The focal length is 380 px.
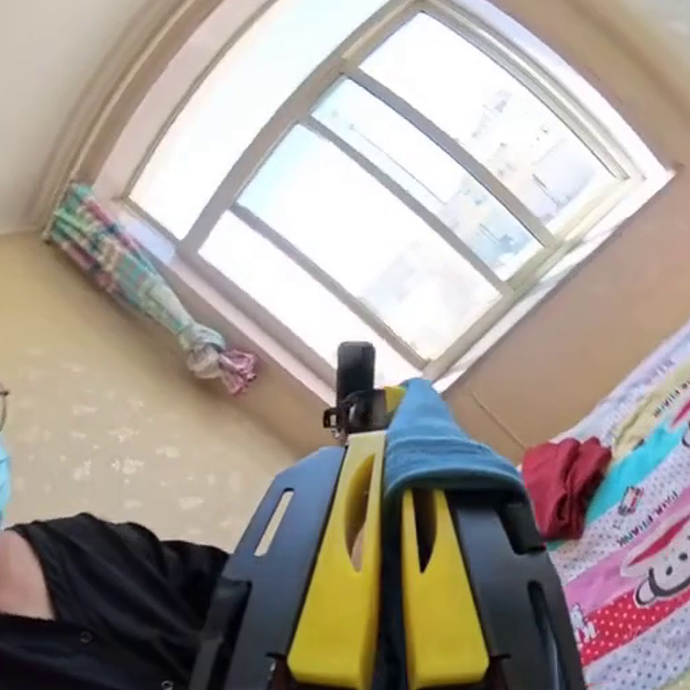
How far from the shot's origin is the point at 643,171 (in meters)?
1.245

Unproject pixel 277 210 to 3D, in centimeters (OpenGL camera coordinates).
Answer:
(-33.5, 66.9, -185.3)

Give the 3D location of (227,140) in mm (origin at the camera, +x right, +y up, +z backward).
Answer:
(-621, 1101, -1866)

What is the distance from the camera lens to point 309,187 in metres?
1.788

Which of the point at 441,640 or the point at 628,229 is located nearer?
the point at 441,640

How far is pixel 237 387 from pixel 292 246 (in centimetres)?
72.3

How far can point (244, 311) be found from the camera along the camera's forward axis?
6.256 ft

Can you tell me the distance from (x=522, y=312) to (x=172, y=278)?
5.328 ft

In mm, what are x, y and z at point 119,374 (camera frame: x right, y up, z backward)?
(-1012, -82, -1559)

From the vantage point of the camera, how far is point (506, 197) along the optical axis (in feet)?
5.024

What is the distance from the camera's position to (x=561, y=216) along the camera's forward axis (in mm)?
1483

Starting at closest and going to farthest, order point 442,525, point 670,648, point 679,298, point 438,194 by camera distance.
point 442,525 < point 670,648 < point 679,298 < point 438,194

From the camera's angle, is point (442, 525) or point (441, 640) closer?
point (441, 640)

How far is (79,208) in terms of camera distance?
5.890ft

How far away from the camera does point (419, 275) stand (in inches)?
67.63

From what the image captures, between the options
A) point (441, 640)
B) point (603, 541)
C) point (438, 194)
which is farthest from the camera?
point (438, 194)

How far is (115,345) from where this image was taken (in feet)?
5.507

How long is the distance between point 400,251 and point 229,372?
3.082ft

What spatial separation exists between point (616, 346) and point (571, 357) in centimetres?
19.6

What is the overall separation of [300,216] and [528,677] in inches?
75.86

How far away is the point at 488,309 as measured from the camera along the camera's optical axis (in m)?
1.550

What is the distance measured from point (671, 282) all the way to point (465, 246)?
87.9 centimetres

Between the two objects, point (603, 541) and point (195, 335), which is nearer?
point (603, 541)
